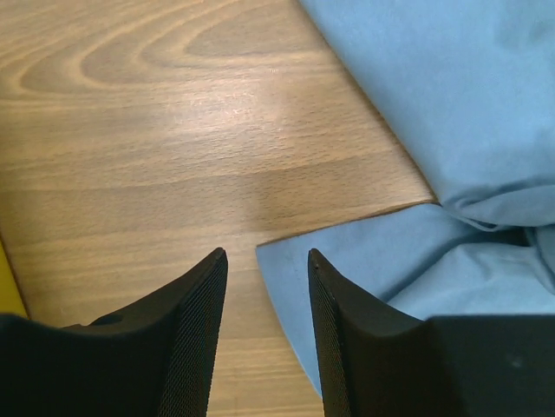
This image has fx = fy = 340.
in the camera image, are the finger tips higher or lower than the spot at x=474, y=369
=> higher
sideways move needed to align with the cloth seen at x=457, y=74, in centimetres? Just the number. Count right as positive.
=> 9.0
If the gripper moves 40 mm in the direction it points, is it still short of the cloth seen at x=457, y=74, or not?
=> yes
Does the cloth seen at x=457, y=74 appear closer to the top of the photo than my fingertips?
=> yes
